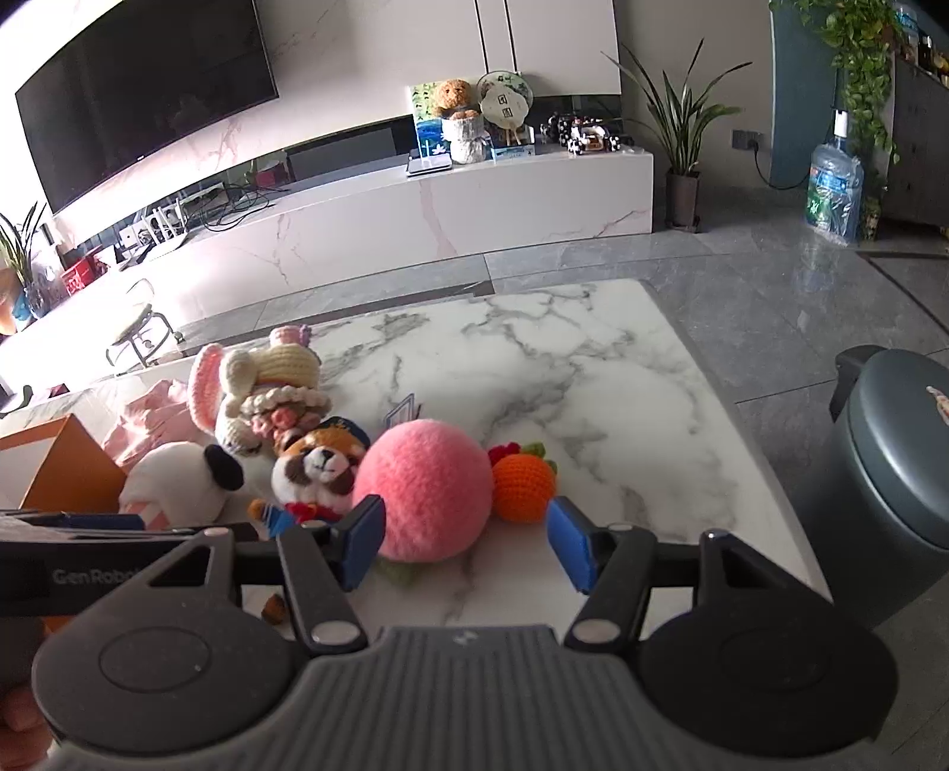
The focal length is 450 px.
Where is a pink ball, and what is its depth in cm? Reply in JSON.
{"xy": [430, 472], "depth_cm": 22.0}
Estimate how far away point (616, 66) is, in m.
1.218
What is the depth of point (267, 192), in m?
1.482
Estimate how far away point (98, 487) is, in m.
0.257
